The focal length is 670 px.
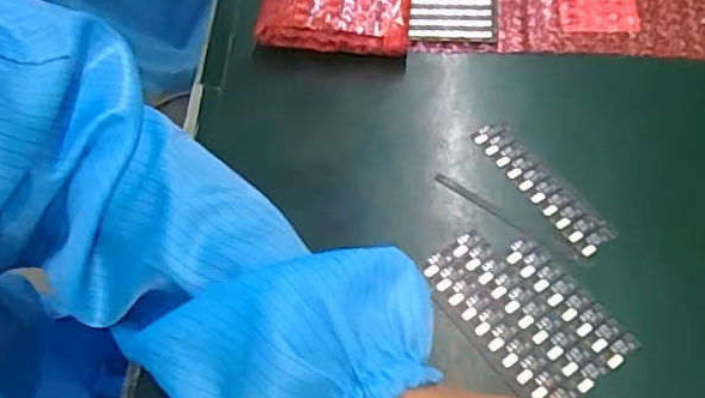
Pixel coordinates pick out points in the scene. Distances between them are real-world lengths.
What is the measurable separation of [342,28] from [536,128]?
5.39 inches

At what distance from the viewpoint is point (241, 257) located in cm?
28.7

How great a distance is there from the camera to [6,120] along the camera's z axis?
0.282 meters

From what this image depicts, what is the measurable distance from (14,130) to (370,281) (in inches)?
6.40

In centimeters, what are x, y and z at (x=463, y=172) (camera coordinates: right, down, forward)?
(6.5, -1.6, 39.3)

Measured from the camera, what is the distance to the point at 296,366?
24.8 cm

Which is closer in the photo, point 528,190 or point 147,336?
point 147,336

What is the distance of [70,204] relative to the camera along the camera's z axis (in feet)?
1.044

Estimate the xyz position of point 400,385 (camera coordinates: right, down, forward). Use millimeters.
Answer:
(18, 71, 254)

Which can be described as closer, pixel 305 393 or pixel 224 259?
pixel 305 393

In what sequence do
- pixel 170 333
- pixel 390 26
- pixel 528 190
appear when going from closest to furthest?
pixel 170 333 → pixel 528 190 → pixel 390 26

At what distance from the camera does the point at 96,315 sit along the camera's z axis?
33.4 centimetres

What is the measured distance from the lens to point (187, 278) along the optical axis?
0.948ft

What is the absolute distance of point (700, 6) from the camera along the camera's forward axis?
0.452 metres

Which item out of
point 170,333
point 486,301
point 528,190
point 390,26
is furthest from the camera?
point 390,26

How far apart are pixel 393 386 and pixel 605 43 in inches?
11.55

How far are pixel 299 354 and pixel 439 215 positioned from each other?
0.497 ft

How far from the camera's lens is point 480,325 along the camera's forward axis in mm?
339

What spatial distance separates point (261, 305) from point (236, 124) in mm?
187

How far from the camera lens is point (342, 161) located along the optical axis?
1.319 feet

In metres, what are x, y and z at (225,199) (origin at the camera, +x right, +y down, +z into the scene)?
(-0.057, 0.000, 0.305)

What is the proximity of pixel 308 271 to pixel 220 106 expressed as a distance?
199 millimetres

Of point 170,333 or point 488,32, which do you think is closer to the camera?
point 170,333
